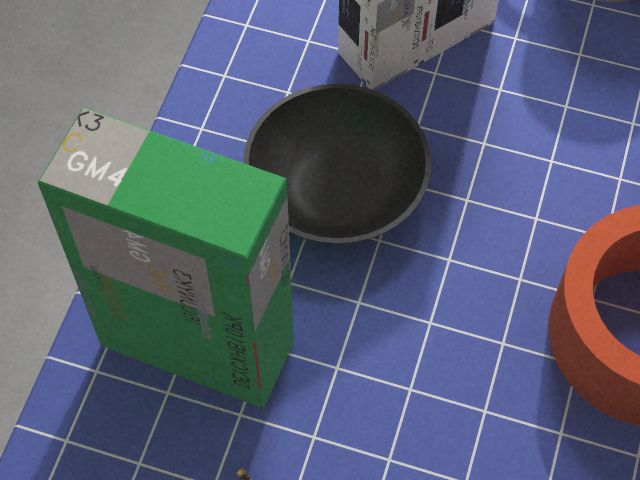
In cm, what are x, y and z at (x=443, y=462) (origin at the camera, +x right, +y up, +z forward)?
(6.2, -11.2, 61.8)

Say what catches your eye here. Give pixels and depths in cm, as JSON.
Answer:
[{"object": "bowl", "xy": [342, 161], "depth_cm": 69.8}]

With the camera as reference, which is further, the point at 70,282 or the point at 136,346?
the point at 70,282

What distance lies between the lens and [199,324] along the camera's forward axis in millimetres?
565

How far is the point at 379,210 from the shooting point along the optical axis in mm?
681

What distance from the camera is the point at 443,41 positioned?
0.730 meters

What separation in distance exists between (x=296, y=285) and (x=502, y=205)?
0.126m

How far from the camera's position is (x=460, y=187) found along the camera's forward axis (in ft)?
2.280

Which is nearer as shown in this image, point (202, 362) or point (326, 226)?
point (202, 362)

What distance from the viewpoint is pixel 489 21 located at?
2.446 ft

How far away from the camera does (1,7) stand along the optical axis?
1.808m

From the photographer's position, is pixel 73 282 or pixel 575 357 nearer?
pixel 575 357

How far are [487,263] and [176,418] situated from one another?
188 millimetres

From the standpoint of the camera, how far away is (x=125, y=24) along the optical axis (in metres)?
1.793

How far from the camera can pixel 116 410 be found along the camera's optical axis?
0.631 meters

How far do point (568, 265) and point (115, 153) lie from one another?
24.2 centimetres

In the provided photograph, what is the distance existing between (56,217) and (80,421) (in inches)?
5.75

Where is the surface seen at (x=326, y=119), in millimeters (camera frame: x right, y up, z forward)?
(4, 69, 702)
